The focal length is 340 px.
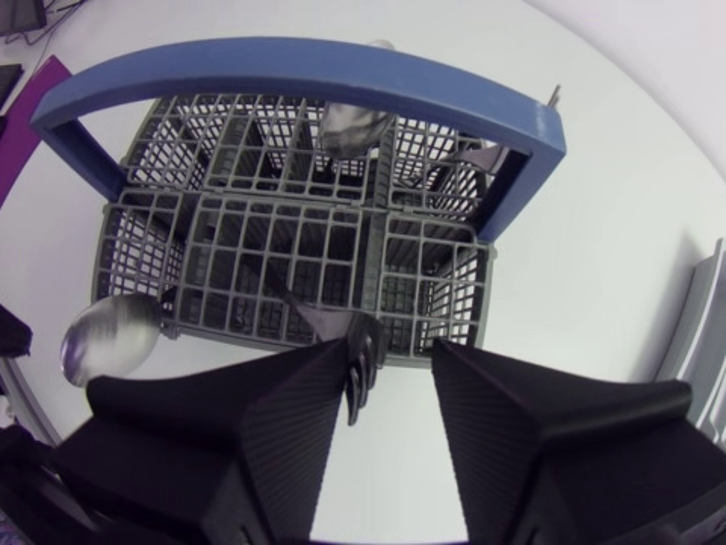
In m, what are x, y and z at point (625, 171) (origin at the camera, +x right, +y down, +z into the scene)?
(0.322, -0.122, 0.321)

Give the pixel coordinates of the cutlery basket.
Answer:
(439, 276)

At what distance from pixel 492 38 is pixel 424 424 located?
46.2 cm

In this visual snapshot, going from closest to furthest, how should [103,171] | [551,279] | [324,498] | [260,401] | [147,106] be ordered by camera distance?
[260,401]
[103,171]
[324,498]
[551,279]
[147,106]

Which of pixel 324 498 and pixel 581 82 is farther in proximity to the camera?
pixel 581 82

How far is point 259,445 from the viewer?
0.141ft

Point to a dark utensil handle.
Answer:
(360, 371)

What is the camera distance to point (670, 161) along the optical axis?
1.093ft

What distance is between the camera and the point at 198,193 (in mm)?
164

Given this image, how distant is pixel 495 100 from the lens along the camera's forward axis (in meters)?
0.079

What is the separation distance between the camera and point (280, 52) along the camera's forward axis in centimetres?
7.2

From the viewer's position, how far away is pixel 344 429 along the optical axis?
258mm

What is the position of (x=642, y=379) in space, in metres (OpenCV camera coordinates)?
(0.298, 0.122, 0.269)

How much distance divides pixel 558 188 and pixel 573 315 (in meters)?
0.134

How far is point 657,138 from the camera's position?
34.0 cm

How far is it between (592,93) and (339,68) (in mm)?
462

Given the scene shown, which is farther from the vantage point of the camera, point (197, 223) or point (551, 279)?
point (551, 279)

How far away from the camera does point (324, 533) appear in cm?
23.6

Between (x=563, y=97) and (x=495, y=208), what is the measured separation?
13.62 inches
